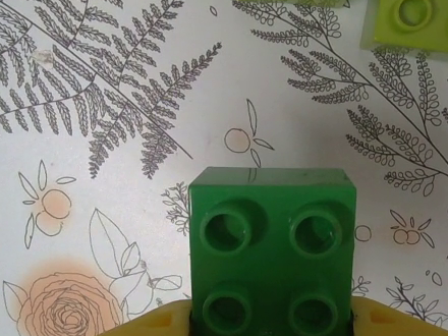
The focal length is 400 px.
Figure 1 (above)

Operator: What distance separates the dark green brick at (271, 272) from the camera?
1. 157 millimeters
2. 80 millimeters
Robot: 2. 80 millimeters
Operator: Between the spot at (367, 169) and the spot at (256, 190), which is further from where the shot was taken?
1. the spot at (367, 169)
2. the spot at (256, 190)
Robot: 1. the spot at (367, 169)
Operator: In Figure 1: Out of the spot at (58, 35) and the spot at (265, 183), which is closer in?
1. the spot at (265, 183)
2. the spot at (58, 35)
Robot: 1. the spot at (265, 183)
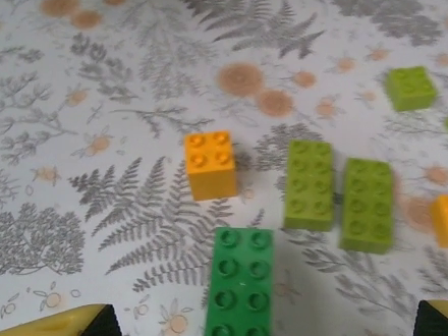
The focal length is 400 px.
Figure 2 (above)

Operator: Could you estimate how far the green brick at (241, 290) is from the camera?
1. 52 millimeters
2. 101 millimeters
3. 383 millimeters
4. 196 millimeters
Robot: 4. 196 millimeters
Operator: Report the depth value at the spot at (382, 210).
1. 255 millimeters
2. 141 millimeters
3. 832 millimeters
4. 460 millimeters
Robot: 1. 255 millimeters
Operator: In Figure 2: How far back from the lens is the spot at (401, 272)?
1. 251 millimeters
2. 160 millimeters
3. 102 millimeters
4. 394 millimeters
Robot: 1. 251 millimeters
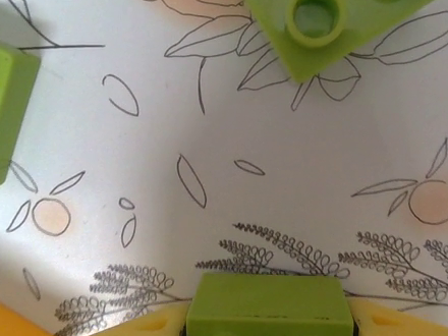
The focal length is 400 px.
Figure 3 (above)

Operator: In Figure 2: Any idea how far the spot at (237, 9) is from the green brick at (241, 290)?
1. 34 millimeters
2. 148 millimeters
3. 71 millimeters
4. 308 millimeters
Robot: 4. 308 millimeters
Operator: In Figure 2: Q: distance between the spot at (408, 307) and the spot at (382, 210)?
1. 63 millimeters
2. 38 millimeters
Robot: 1. 63 millimeters
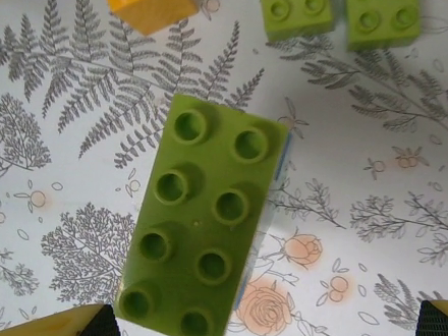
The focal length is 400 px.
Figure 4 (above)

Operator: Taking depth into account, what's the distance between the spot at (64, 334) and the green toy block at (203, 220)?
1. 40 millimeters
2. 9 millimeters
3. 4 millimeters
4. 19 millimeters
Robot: 1. 40 millimeters
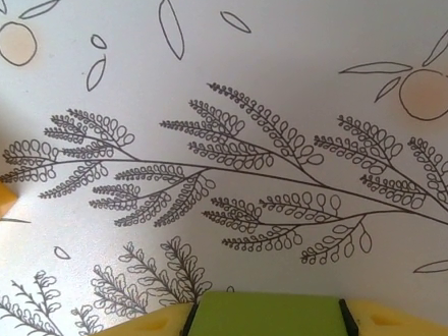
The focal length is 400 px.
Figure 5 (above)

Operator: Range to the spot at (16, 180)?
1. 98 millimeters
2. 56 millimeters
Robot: 1. 98 millimeters
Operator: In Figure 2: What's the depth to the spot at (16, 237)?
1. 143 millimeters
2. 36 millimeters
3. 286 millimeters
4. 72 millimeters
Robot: 3. 286 millimeters
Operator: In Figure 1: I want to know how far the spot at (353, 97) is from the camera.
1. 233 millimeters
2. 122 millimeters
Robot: 2. 122 millimeters
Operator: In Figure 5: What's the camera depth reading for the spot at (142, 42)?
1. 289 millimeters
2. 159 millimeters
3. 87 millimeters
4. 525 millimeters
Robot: 3. 87 millimeters
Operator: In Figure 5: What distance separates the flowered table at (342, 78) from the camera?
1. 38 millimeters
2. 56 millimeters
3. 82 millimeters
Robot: 3. 82 millimeters
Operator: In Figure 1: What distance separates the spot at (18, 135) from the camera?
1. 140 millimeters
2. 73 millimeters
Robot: 1. 140 millimeters
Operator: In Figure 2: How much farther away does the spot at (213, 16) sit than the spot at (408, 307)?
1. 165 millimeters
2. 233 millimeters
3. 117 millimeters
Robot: 1. 165 millimeters
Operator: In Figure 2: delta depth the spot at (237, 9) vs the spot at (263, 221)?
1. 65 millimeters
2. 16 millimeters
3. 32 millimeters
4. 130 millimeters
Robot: 4. 130 millimeters
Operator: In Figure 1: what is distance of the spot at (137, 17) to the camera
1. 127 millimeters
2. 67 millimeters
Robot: 1. 127 millimeters
